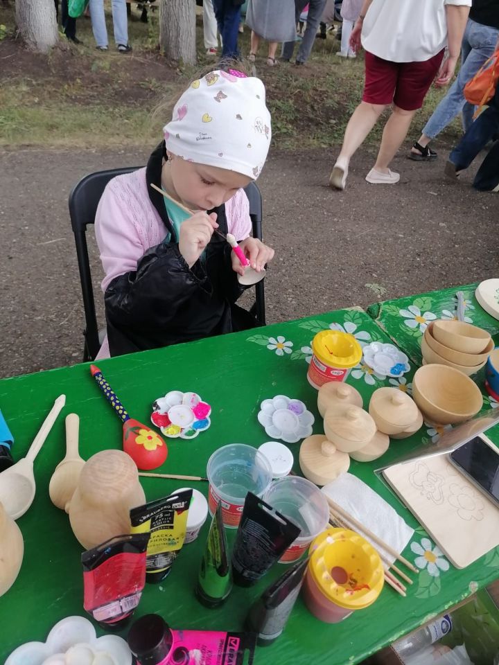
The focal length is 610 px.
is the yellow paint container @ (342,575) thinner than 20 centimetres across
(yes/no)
Yes
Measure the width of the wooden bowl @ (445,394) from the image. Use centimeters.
roughly 10.3 centimetres
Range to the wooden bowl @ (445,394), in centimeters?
Its depth is about 86.0 centimetres.
